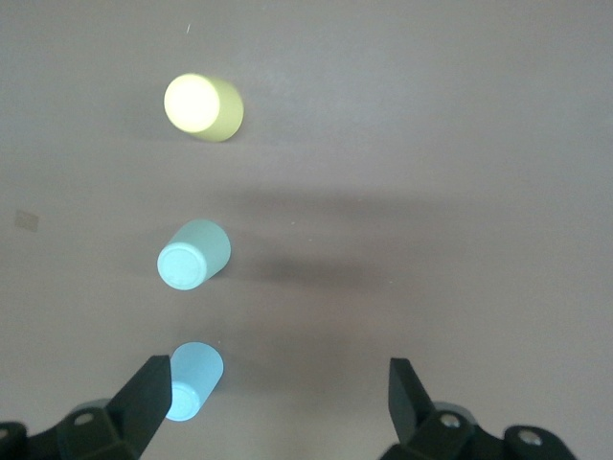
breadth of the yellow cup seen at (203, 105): 6cm
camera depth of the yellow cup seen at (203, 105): 37cm
